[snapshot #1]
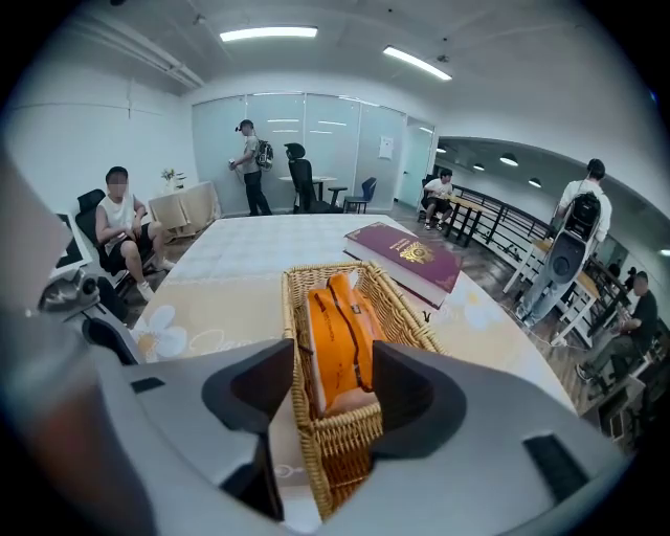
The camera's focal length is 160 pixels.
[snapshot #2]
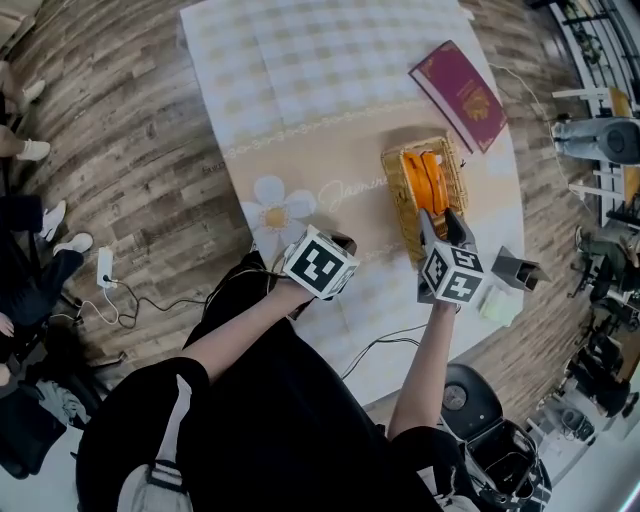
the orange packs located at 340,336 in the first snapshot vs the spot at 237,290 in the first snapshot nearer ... The orange packs located at 340,336 in the first snapshot.
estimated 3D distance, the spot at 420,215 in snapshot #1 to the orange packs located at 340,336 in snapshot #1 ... 13 ft.
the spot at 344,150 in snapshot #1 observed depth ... 9 ft.
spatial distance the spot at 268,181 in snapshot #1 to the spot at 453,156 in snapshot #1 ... 16 ft.
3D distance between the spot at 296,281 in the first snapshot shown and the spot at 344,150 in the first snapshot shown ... 11 ft.
